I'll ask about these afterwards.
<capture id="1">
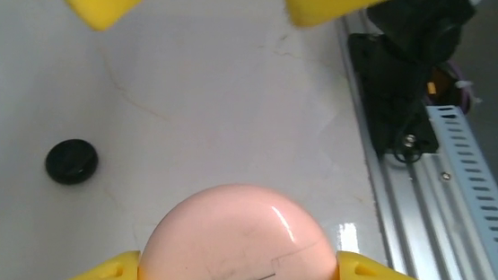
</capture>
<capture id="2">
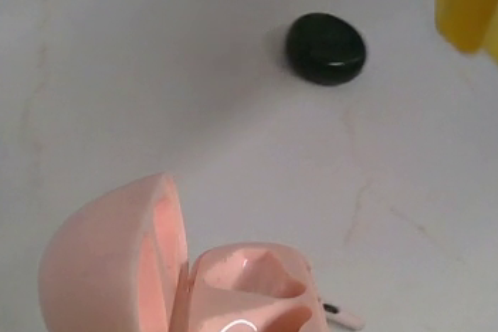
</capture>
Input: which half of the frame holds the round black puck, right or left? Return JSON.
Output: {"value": "right"}
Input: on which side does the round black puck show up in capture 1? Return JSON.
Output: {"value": "left"}
